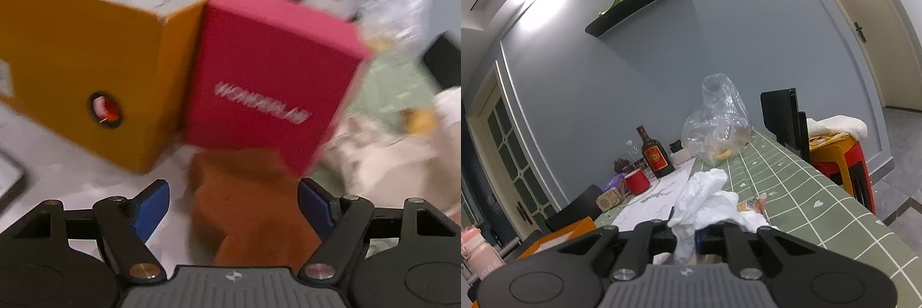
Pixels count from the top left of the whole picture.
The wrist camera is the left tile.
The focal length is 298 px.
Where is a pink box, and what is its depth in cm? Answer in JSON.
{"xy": [273, 81], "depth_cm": 19.7}
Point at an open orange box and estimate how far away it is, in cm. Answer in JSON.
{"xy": [84, 46], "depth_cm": 15.3}
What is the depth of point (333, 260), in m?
0.06
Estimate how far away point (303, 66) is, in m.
0.19
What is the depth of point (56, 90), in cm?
17.9
